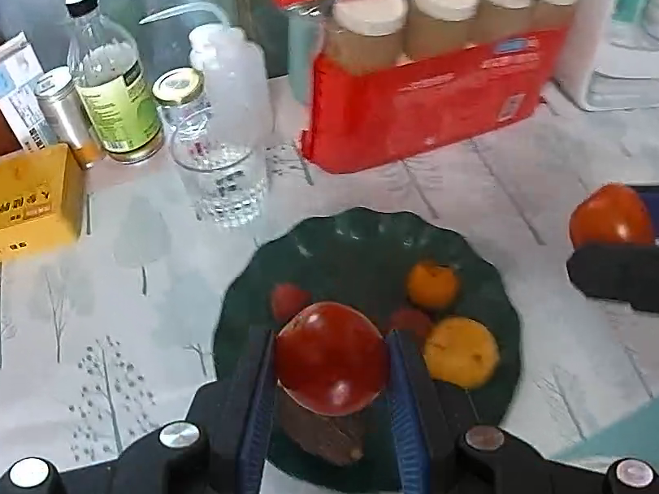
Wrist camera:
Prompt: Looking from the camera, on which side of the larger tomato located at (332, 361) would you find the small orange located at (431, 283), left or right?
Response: right

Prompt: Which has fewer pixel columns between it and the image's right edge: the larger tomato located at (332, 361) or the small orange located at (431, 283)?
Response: the small orange

